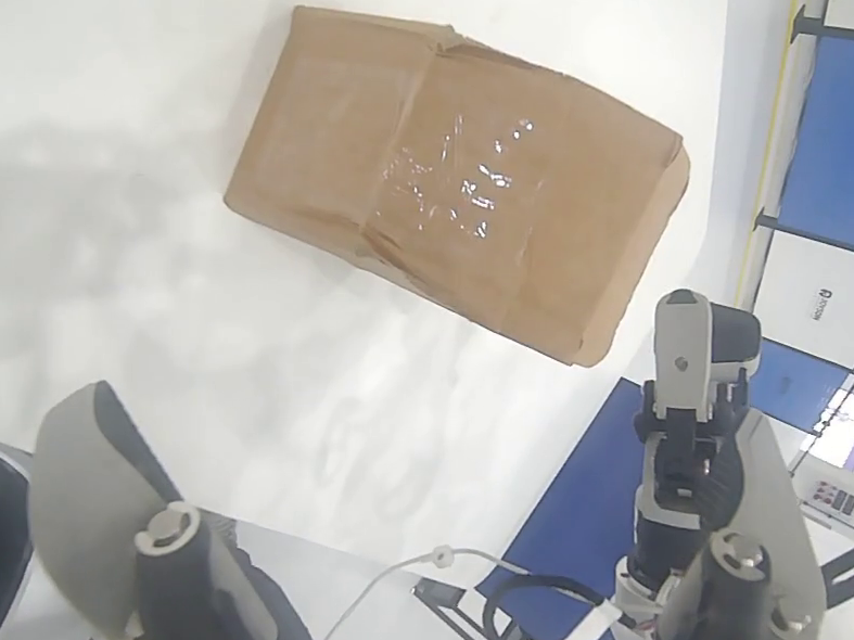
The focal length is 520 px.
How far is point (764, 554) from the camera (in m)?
0.084
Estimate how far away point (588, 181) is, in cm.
15.8
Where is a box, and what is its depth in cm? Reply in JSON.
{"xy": [467, 173], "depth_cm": 15.8}
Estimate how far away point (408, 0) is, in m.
0.222
